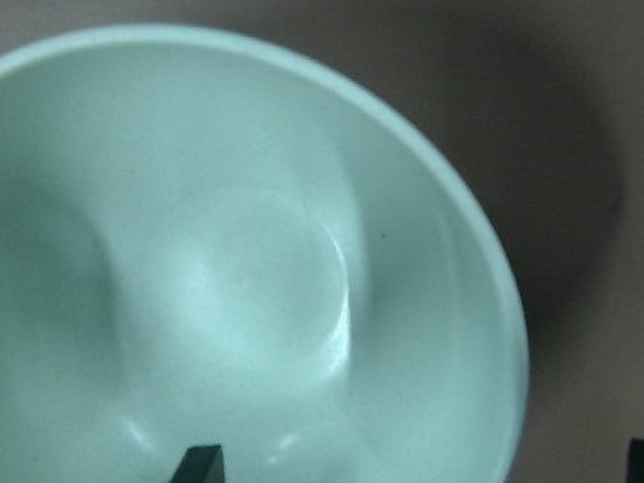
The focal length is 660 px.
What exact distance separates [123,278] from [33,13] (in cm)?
7.1

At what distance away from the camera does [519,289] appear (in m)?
0.18

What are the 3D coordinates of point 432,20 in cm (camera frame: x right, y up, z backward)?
(2.7, 5.4, -15.8)

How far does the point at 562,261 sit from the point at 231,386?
96 millimetres

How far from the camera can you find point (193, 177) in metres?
0.17

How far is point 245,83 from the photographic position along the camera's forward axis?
13.4cm

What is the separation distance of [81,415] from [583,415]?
0.14m

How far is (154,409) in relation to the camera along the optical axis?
0.614ft

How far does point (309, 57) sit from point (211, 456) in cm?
9.6

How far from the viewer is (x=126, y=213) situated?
0.17 meters

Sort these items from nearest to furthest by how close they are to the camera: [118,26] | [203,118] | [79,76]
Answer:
[79,76] → [203,118] → [118,26]

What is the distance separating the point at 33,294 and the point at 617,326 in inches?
6.03

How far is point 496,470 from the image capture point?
0.431ft

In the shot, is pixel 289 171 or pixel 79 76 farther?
pixel 289 171

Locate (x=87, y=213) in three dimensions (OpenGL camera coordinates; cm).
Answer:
(-5.8, 0.7, -16.9)

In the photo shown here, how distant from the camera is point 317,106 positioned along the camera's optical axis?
0.13 meters

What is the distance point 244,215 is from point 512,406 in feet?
0.27

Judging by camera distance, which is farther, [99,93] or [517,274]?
[517,274]

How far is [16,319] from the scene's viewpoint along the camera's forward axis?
17.0 cm

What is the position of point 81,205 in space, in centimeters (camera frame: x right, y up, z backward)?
(-5.8, 0.9, -16.6)

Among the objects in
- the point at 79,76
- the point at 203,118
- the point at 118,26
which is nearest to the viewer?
the point at 79,76

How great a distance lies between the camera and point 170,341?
0.18m
